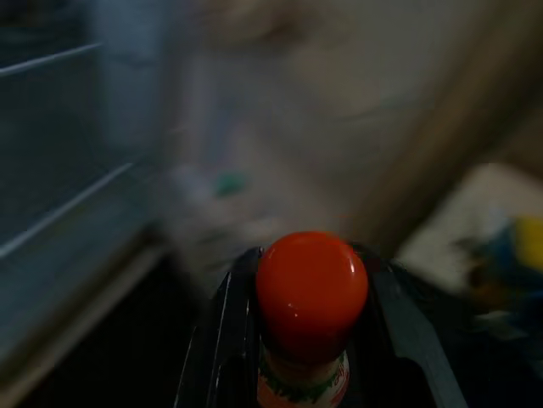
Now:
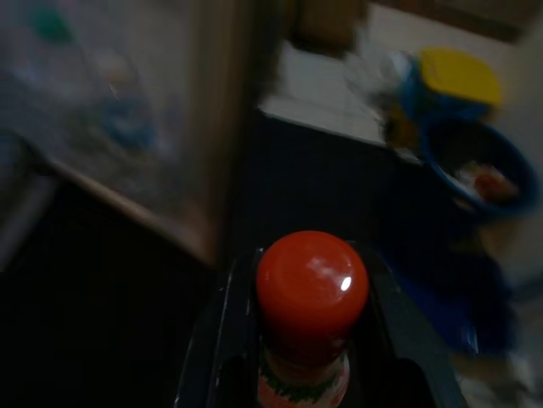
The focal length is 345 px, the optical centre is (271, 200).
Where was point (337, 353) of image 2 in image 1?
on the gripper
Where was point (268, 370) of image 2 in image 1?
on the gripper
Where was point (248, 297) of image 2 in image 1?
on the gripper
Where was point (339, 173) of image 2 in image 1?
hidden
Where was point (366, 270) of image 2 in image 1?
on the gripper
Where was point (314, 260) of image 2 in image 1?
moved
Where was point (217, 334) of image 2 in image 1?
on the gripper
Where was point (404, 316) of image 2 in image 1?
on the gripper
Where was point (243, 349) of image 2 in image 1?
on the gripper
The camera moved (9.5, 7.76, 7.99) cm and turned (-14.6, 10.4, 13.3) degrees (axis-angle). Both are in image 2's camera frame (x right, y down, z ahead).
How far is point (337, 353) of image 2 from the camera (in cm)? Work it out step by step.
Same point in image 1: it moves with the camera, so can't triangulate
Estimated depth ≈ 7.8 cm
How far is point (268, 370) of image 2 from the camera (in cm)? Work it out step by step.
Same point in image 1: it moves with the camera, so can't triangulate
Estimated depth ≈ 8.9 cm
